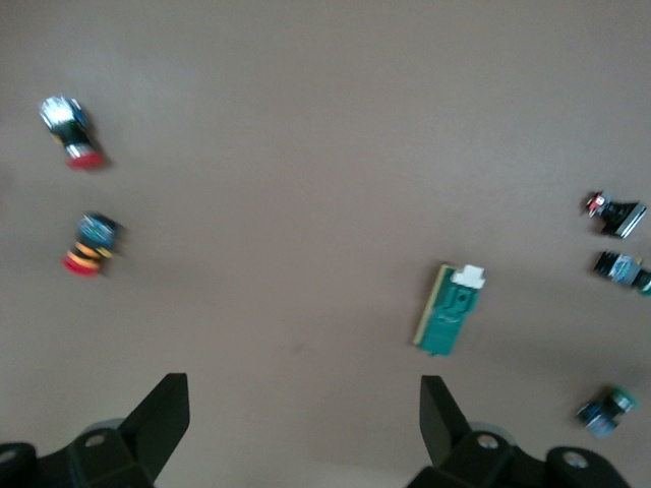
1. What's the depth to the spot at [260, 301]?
0.543 meters
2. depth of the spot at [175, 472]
0.581 meters
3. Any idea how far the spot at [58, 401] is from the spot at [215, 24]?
0.548 meters
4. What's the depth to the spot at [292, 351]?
0.560 meters
